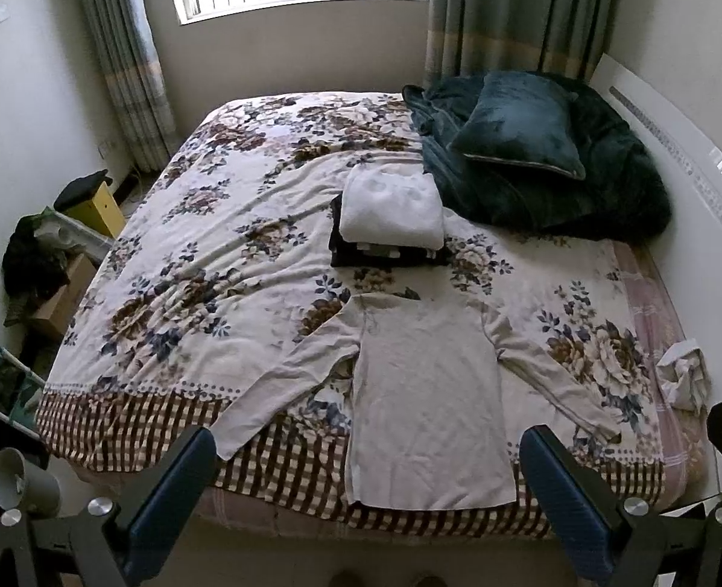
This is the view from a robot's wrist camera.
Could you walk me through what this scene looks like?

It's a bedroom seen from above the foot of a bed, with two dark gripper fingers reaching in from the bottom edge. A pale long-sleeved top is spread out on the floral bedding, with a small stack of folded cloth behind it and a dark plush heap with a pillow near the headboard. Curtains hang along the back wall, and assorted items sit on the floor to the left.

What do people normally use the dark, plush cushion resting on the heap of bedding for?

A pillow like that is normally used to support the head while resting or sleeping.

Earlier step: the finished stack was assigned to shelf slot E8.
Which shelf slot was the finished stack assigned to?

It was assigned to shelf slot E8.

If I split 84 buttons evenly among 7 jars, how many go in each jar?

12 buttons

depth of the crumpled white cloth at (681, 374)
No need to be exact.

Depth: 0.63 meters.

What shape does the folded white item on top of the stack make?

It is roughly a rectangle with rounded corners.

Estimate, in the real 3D scene, the distance from the flowered bed at (217, 270) to the pale long-sleeved shirt at (423, 398). No need to be exact.

0.59 meters

Guess how far the pale long-sleeved shirt at (423, 398) is from the lens. No need to be exact.

It's roughly 0.68 meters from the lens.

What's the z-distance of the flowered bed at (217, 270) from the camera? No need to be exact.

Somewhere near 0.89 meters.

